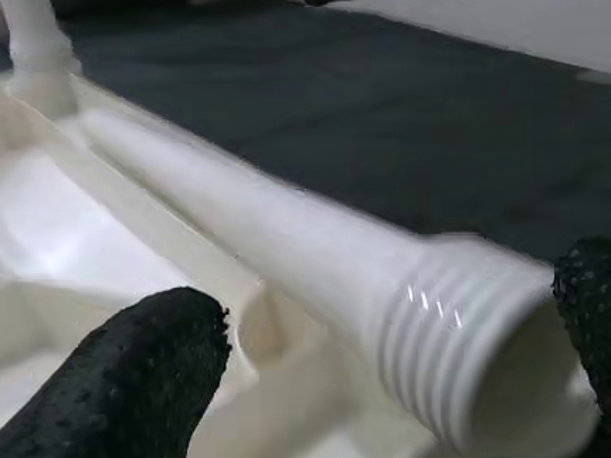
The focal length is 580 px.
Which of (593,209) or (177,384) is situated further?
(593,209)

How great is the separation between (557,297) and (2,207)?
31.7cm

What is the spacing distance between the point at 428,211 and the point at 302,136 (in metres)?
0.142

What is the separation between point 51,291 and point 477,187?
0.245 m

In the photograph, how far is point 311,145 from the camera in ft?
1.378

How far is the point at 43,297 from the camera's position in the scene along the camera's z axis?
238mm

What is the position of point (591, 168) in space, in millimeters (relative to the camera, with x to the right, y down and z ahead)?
(194, -42, 378)

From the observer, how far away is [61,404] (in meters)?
0.066

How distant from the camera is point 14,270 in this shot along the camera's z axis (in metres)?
0.283

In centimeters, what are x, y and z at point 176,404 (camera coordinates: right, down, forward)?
(-1.8, 2.4, 8.0)

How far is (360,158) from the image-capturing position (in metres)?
0.398

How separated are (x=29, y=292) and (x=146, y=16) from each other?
697 mm

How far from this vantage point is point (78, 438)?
0.061 meters

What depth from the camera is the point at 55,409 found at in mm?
65

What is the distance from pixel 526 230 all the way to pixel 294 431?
0.614ft

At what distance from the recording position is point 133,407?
6.9 centimetres

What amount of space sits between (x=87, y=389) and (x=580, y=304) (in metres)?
0.074

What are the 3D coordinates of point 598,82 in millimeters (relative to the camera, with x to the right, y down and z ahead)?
(293, -146, 558)

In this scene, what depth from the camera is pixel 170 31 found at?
2.594 ft
